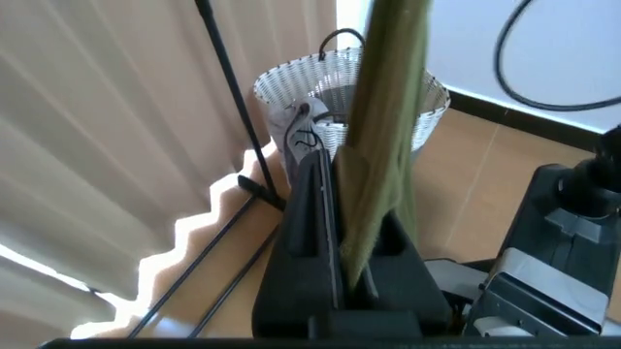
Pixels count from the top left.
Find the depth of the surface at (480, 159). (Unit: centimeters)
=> approx. 121.2 centimeters
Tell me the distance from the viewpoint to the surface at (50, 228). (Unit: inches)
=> approx. 29.4 inches
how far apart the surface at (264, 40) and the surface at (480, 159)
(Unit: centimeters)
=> approx. 91.8 centimeters
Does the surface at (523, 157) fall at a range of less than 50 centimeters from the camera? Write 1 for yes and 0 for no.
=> 0
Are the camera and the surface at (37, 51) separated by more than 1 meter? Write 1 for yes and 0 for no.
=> 0
